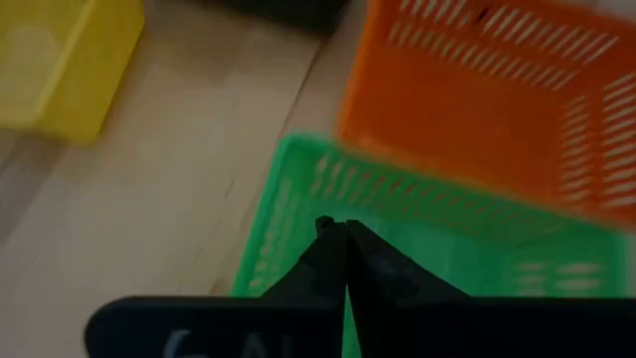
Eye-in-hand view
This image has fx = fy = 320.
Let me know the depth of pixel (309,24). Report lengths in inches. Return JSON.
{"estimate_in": 8.1}
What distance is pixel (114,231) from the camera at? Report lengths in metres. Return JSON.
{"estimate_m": 0.174}
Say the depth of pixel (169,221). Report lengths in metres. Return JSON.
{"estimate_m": 0.178}
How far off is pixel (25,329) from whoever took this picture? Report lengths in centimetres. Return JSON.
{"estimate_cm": 15.9}
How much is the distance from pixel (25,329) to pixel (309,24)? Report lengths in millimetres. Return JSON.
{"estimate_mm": 229}
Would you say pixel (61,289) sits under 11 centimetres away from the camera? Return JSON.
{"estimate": false}
